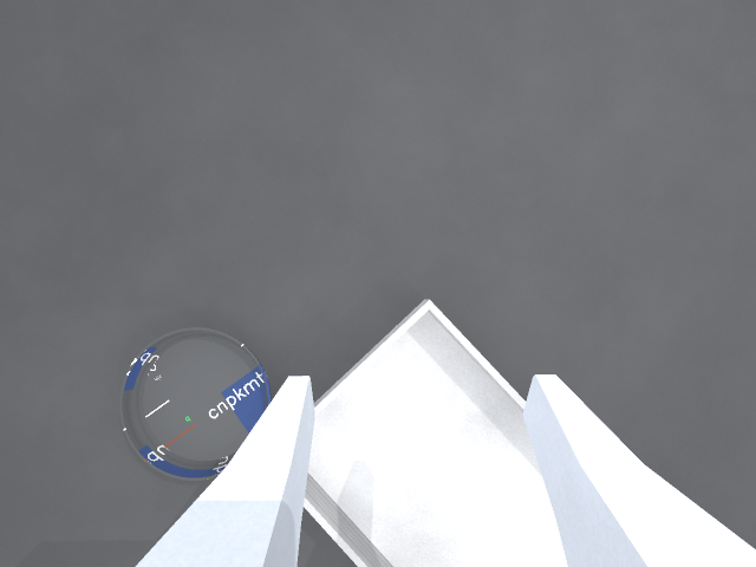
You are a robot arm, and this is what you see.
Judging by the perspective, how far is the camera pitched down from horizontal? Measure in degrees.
approx. 88°
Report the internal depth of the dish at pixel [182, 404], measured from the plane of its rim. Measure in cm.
approx. 1 centimetre
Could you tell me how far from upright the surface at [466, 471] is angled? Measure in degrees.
approx. 90°
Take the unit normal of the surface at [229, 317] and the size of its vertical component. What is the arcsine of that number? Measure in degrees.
approx. 90°
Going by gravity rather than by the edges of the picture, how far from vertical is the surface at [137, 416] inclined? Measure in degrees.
approx. 26°
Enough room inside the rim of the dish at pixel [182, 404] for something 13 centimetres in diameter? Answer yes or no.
no
